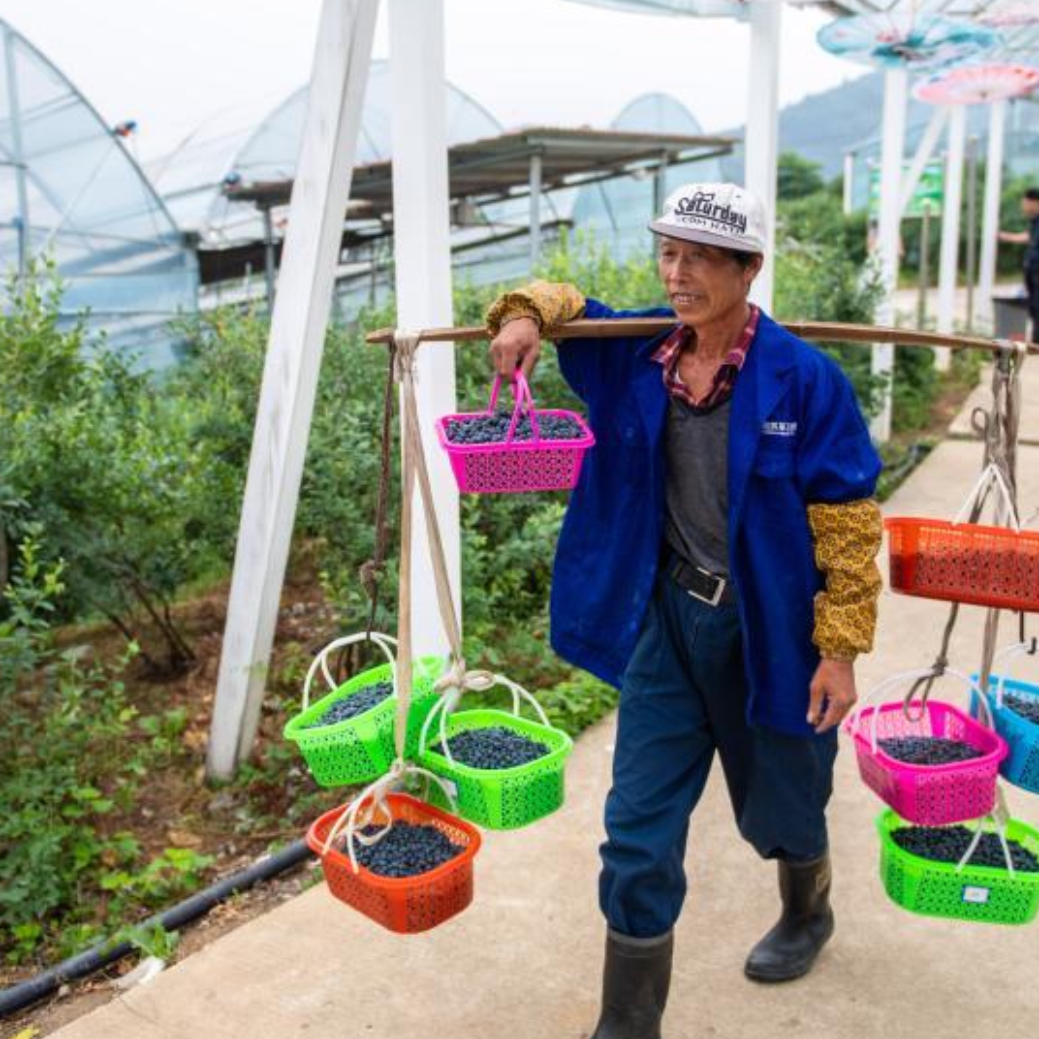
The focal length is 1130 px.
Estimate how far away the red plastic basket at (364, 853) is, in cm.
227.7
